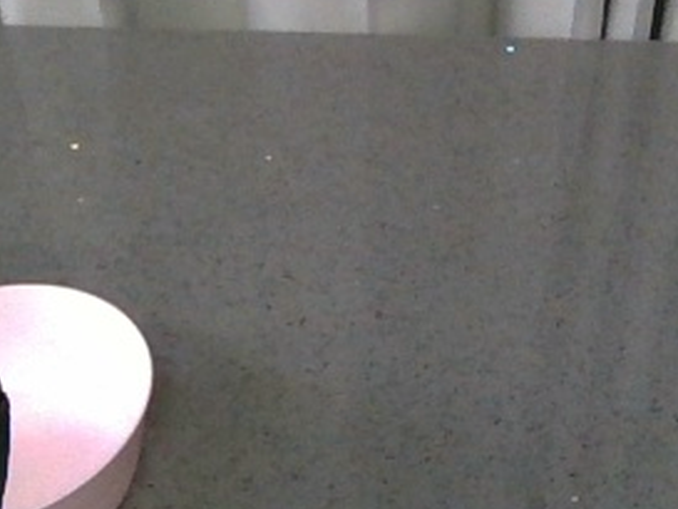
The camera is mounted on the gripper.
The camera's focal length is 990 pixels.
Query: Can you tell if pixel (103, 284) is closer to the camera than pixel (254, 90)?
a: No
b: Yes
Result: b
Query: I'd like to know which is nearer the camera: pixel (103, 117) or pixel (199, 492).
a: pixel (199, 492)
b: pixel (103, 117)
Result: a
Query: What depth would a depth sensor at the camera report for pixel (468, 366)?
a: 210.4 centimeters
b: 125.4 centimeters
c: 44.6 centimeters
d: 74.8 centimeters
Result: c
Query: Please give distance of pixel (199, 492) from pixel (475, 6).
a: 203.5 centimeters
b: 95.8 centimeters
c: 45.1 centimeters
d: 432.1 centimeters
Result: c
Query: Say the depth of pixel (475, 6).
a: 101.8 centimeters
b: 71.4 centimeters
Result: b
